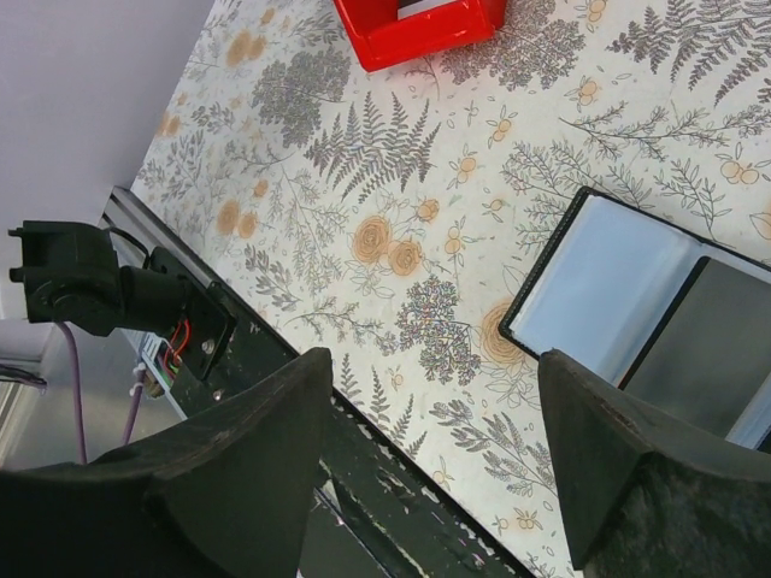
Compared with the card holder at [625, 288], the jaws are further to the left in the image.
In the camera's frame, moving the grey credit card at [731, 322] to where the card holder at [625, 288] is takes 3.9 cm left, 1.7 cm up and 3.3 cm forward.
